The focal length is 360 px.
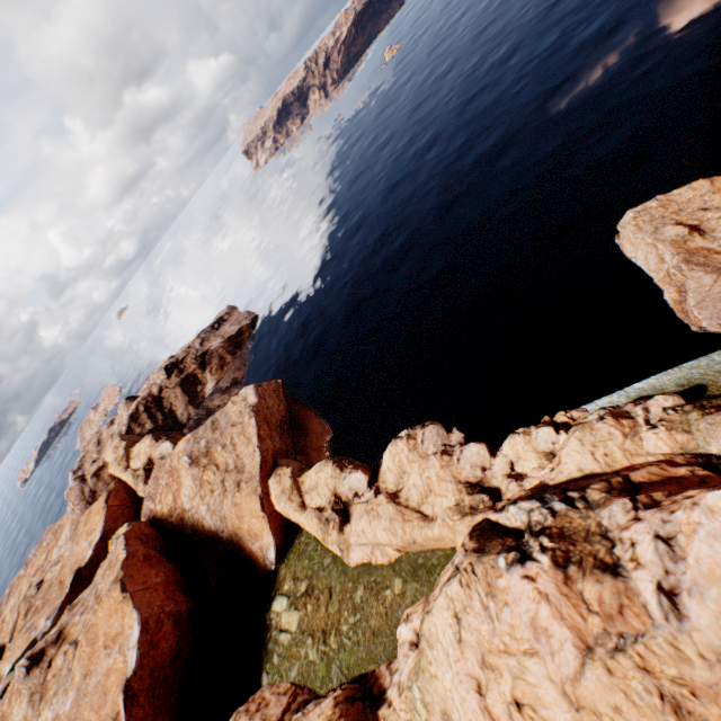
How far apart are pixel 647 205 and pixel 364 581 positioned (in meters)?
38.6

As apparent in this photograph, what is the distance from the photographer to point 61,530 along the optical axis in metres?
77.8

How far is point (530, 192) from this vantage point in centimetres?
4272

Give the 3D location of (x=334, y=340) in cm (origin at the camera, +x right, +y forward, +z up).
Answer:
(-405, 5509, 301)

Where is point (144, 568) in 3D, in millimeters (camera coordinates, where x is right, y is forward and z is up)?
(-23489, 39250, -22630)

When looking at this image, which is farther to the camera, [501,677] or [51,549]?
[51,549]

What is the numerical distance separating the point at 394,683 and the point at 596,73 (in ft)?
218

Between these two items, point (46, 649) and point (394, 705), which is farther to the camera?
point (46, 649)

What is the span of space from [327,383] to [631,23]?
60.9 meters

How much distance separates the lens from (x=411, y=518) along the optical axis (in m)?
27.7

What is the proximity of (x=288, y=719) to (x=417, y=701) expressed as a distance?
34.8ft

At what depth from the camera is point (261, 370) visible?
66562 millimetres

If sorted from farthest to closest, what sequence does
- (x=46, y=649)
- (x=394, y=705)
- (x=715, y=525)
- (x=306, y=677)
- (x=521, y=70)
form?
(x=521, y=70) → (x=46, y=649) → (x=306, y=677) → (x=394, y=705) → (x=715, y=525)

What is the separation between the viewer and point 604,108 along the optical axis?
41.5 metres

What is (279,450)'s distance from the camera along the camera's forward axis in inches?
1746

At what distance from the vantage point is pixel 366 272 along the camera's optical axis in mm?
59031

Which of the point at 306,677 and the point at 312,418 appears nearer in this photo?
the point at 306,677

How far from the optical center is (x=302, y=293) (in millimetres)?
71812

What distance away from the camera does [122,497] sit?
62.0 meters

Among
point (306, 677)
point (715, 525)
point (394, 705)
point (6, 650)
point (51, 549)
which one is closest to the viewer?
point (715, 525)

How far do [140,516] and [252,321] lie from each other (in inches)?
1655

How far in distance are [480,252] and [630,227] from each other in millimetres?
15584

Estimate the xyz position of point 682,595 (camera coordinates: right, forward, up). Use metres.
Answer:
(12.35, 13.84, -9.02)
